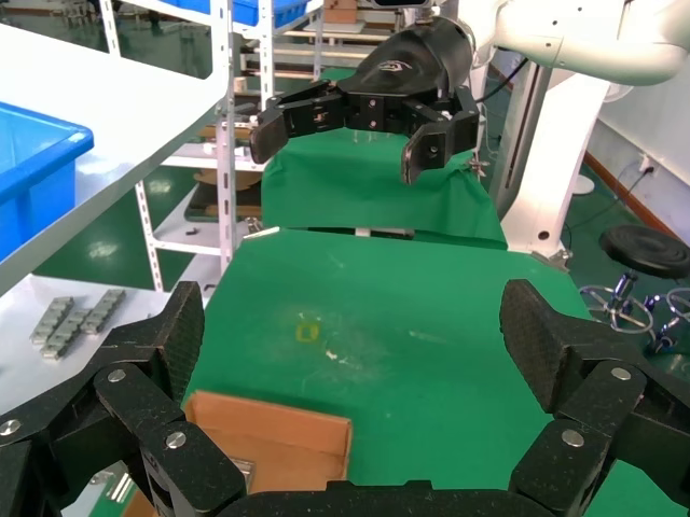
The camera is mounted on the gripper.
The camera sees the spot at pixel (198,54) at a depth of 4.23 m.
From where the picture was taken, the spot at pixel (208,147) is about 1.59 m away.
The distance between the lens and the spot at pixel (616,295) is 2.01 m.
From the look of it, the spot at pixel (199,64) is 3.94 m from the camera.
